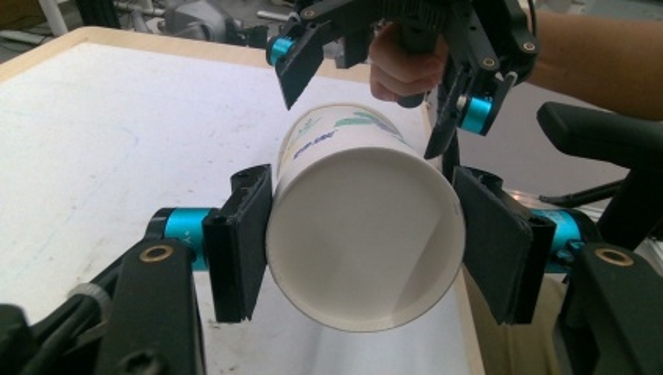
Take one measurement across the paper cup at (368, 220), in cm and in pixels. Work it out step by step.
Physical size ≈ 5.0 cm
Opposite edges: (275, 205), (463, 236)
Apparent size = sqrt((463 - 275)^2 + (236 - 205)^2) = 191 px
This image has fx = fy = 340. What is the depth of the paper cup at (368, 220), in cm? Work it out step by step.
Depth = focal length * physical size / apparent size = 340 * 5.0 / 191 = 8.9 cm
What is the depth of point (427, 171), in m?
0.086
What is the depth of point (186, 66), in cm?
47.4
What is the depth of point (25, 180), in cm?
28.5
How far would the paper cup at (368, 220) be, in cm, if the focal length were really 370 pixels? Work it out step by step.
Depth = focal length * physical size / apparent size = 370 * 5.0 / 191 = 9.7 cm
